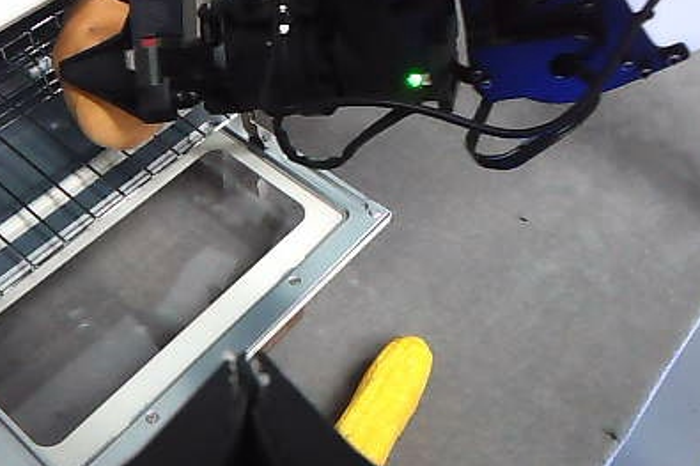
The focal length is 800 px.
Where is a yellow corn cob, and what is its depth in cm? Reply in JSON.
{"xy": [385, 401], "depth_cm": 45.9}
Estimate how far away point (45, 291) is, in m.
0.54
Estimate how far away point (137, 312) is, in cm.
53.1
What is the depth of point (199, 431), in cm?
10.0
